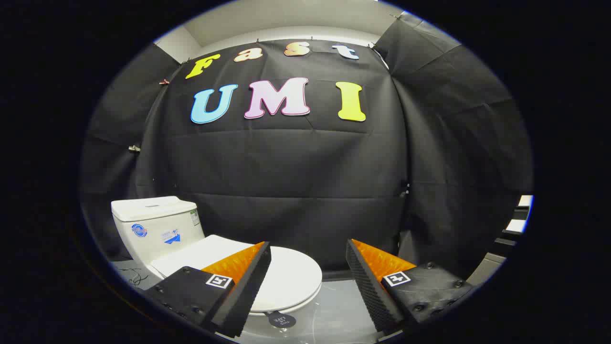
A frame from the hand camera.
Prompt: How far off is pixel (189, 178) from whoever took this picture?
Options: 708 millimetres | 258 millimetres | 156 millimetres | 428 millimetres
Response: 708 millimetres

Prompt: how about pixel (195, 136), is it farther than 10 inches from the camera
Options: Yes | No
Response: Yes

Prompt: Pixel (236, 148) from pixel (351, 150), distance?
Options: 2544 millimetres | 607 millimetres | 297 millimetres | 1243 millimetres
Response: 607 millimetres

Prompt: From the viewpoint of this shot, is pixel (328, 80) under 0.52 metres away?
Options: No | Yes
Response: No

